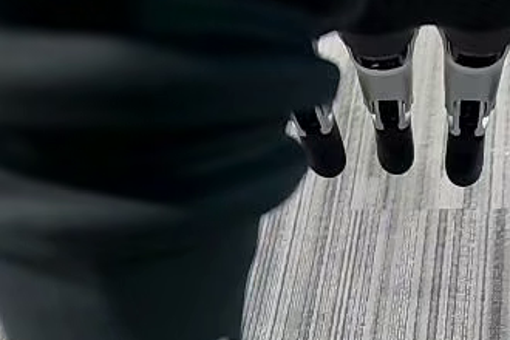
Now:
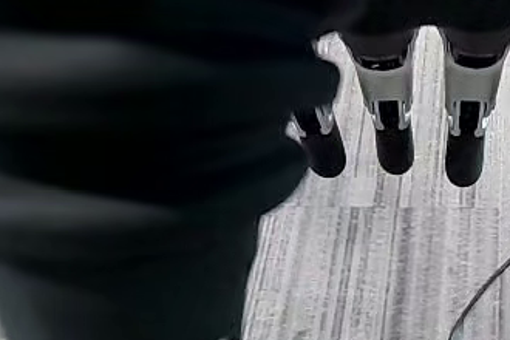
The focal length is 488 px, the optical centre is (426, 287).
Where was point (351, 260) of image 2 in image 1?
[442, 266]
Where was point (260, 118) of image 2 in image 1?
on the gripper
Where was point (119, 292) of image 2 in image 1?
on the gripper
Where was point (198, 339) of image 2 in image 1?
on the gripper
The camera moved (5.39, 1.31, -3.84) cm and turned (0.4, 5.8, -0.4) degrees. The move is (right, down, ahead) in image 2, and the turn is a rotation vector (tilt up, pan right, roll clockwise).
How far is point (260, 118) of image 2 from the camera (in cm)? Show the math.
Match in image 1: it moves with the camera, so can't triangulate
Depth ≈ 6.4 cm
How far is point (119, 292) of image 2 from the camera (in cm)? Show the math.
Match in image 1: it moves with the camera, so can't triangulate
Depth ≈ 6.1 cm
